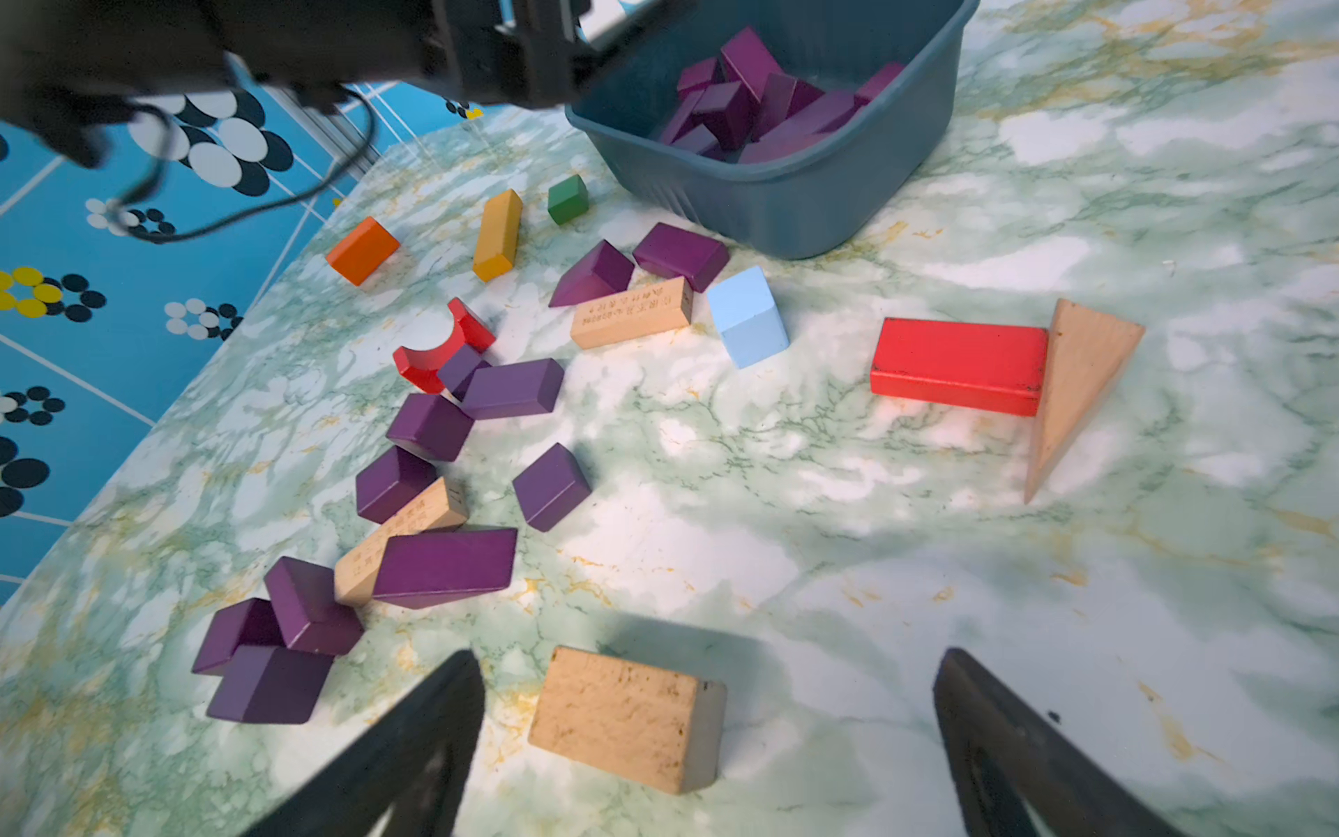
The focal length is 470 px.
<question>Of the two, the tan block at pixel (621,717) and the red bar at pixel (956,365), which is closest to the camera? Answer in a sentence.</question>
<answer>The nearer to the camera, of the tan block at pixel (621,717) and the red bar at pixel (956,365), is the tan block.</answer>
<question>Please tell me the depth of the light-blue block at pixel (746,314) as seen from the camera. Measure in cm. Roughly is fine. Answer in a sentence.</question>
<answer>In camera coordinates, the light-blue block at pixel (746,314) has a depth of 22 cm.</answer>
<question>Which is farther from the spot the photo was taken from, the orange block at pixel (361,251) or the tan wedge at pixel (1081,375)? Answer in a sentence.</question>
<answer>Comparing how far the orange block at pixel (361,251) and the tan wedge at pixel (1081,375) are from the camera, the farther is the orange block.</answer>
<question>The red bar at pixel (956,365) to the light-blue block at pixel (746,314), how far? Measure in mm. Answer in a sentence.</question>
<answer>distance from the red bar at pixel (956,365) to the light-blue block at pixel (746,314) is roughly 89 mm</answer>
